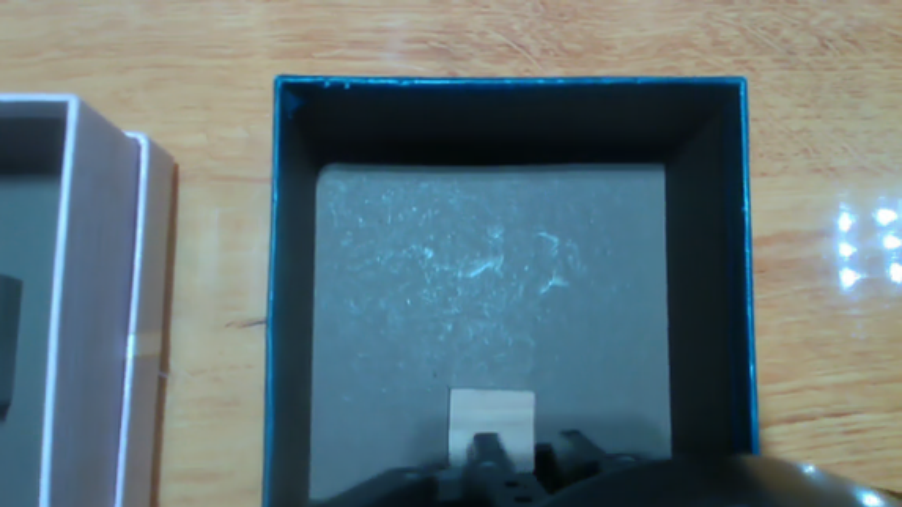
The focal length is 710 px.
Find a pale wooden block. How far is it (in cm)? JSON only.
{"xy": [487, 410], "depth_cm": 24.8}
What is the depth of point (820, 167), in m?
0.30
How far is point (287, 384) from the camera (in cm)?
23.7
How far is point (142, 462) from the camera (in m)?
0.27
